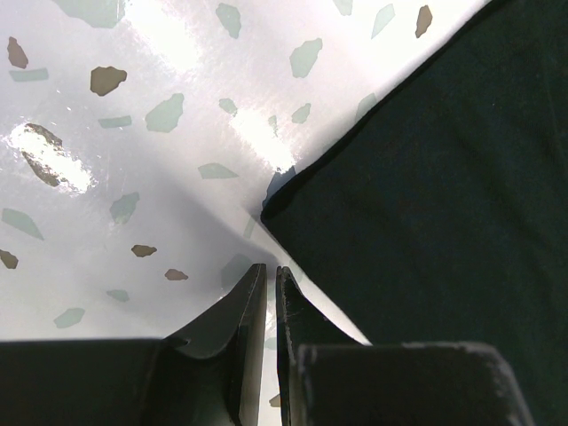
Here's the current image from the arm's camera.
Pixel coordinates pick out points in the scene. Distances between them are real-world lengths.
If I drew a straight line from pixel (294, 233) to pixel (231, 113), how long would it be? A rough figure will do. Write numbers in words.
Six centimetres
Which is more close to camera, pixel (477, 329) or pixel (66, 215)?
Pixel (66, 215)
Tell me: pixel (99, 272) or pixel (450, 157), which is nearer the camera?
Pixel (99, 272)
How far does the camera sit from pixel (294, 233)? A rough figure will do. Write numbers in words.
Fifteen centimetres
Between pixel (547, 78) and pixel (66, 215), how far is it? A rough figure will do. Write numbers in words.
Twenty-two centimetres
